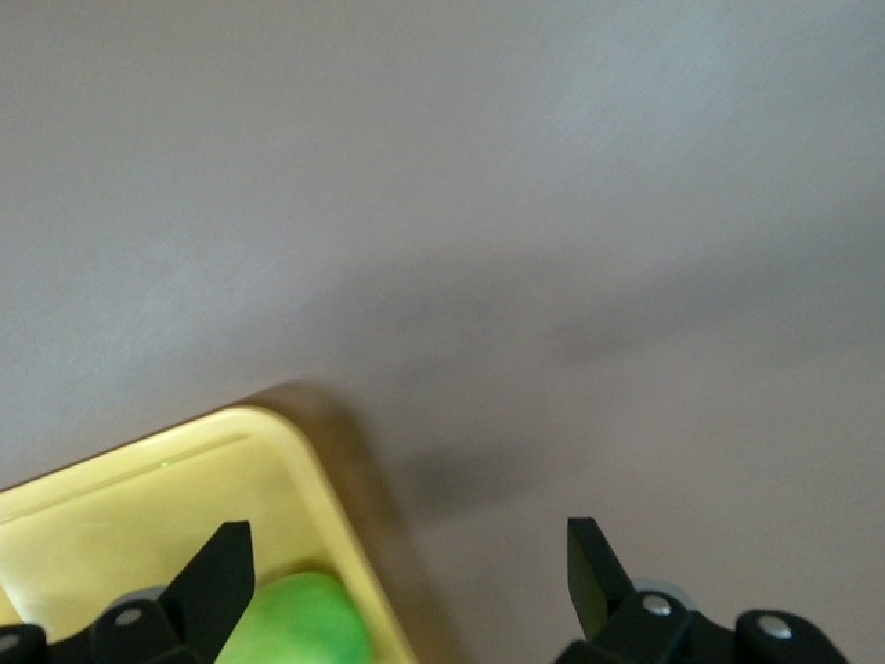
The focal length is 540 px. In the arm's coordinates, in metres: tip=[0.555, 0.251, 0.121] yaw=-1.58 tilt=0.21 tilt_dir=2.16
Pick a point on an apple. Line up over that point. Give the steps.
Apple: pixel (302, 619)
Spot straight below the gripper: (462, 396)
Offset right in the image ≈ -0.081 m
Offset up in the image ≈ -0.115 m
Image right, in the arm's axes = (cos(yaw), sin(yaw)) = (cos(-1.58), sin(-1.58)) = (-0.009, -1.000)
Image up, in the arm's axes = (-sin(yaw), cos(yaw)) = (1.000, -0.009)
Move = offset right × image right + offset up × image up = -0.081 × (-0.009, -1.000) + (-0.115) × (1.000, -0.009) = (-0.114, 0.082) m
Goal = tip + move = (0.555, 0.251) + (-0.114, 0.082) = (0.441, 0.333) m
Length of the move = √((-0.114)² + 0.082²) = 0.140 m
Already lined up (within 0.02 m)? 0.140 ≥ 0.02, so no
